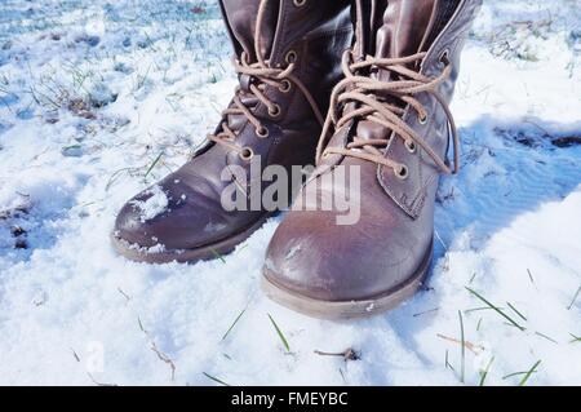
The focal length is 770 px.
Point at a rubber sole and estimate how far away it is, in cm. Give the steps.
Position in the image: (346, 305)
Opposite edges: (270, 298), (421, 286)
Size in pixels = √((421 - 270)² + (298 - 286)²) = 151 px
Real size ≈ 9.1 cm
Distance from the camera = focal length × real size / size in pixels = 770 × 9.1 / 151 = 46.4 cm
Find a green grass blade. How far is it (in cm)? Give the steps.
Position in the image: (495, 309)
Opposite edges: (465, 287), (523, 329)
Size in pixels = √((523 - 465)² + (329 - 287)²) = 72 px
Real size ≈ 4.3 cm
Distance from the camera = focal length × real size / size in pixels = 770 × 4.3 / 72 = 46.0 cm
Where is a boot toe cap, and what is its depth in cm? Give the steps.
Position in the image: (336, 258)
Opposite edges: (267, 252), (416, 265)
Size in pixels = √((416 - 267)² + (265 - 252)²) = 150 px
Real size ≈ 9.1 cm
Distance from the camera = focal length × real size / size in pixels = 770 × 9.1 / 150 = 46.7 cm
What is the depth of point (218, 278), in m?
0.512
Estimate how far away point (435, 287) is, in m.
0.494
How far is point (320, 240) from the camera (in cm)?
47.1
